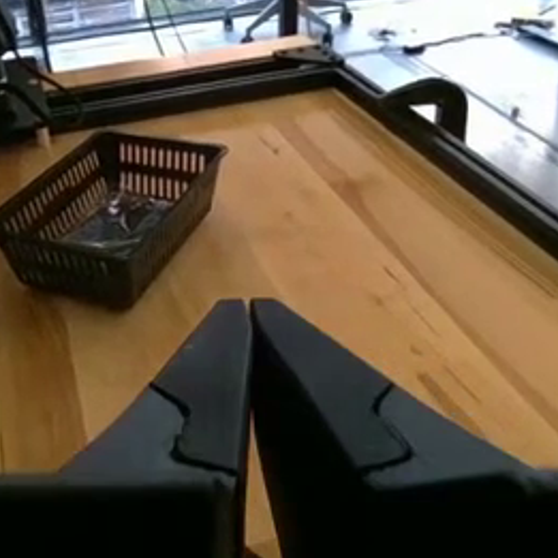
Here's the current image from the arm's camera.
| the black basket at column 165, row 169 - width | 17 cm. |
